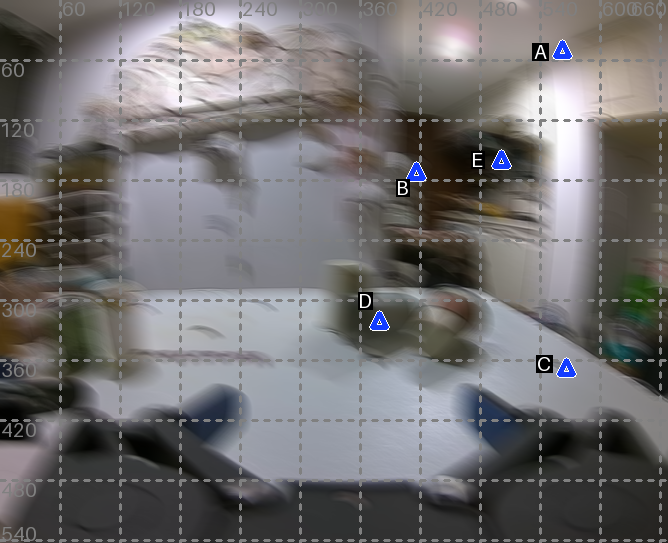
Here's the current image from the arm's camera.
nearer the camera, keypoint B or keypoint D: Keypoint D
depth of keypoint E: 2.94 m
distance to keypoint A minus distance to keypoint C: 0.95 m
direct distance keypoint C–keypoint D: 0.27 m
